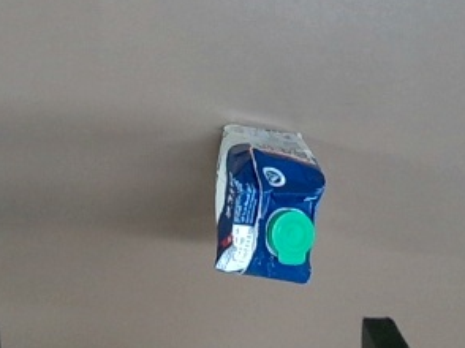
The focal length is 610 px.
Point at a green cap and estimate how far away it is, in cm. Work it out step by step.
Location: (290, 226)
Edge pixels: (290, 209), (290, 264)
Span in the image = 264 - 209 = 55 px
Actual span ~ 3.6 cm
Depth = focal length * actual span / span in the image = 610 * 3.6 / 55 = 39.9 cm
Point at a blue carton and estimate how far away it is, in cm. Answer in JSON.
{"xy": [269, 190], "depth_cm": 40.6}
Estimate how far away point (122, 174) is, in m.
0.602
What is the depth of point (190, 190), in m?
0.605
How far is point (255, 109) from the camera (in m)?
0.596
